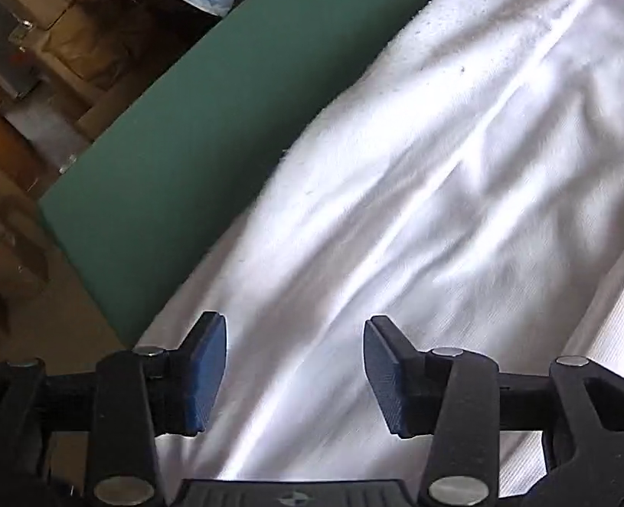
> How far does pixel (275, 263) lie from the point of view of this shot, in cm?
24.3 cm.
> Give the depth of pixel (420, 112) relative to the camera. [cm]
26.1 cm.
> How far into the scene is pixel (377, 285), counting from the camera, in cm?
21.9 cm.
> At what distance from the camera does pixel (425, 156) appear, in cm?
24.6 cm.
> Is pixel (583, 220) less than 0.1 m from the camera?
Nope.
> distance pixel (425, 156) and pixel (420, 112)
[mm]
28 mm.
